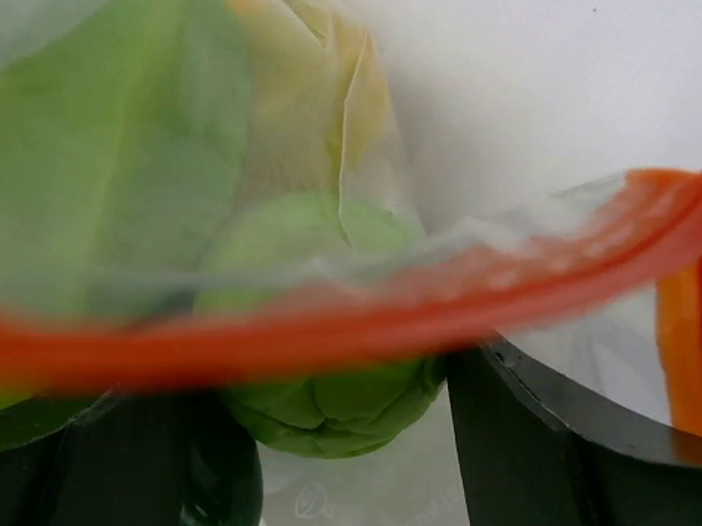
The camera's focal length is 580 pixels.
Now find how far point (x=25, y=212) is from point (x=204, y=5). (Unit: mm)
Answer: about 89 millimetres
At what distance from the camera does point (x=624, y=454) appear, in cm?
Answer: about 6.5 centimetres
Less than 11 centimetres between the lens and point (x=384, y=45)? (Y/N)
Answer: N
